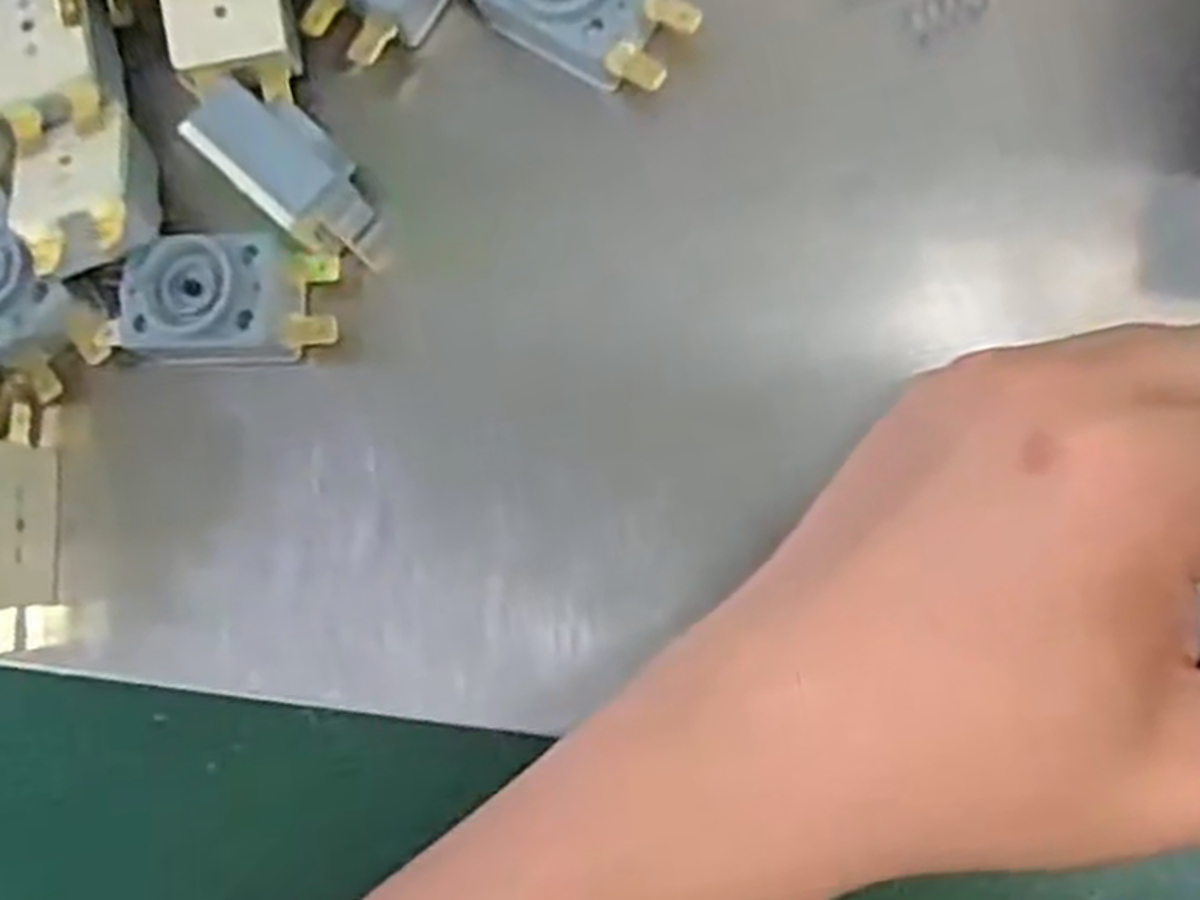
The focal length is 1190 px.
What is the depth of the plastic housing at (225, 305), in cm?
27.2
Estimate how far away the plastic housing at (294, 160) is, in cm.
26.9
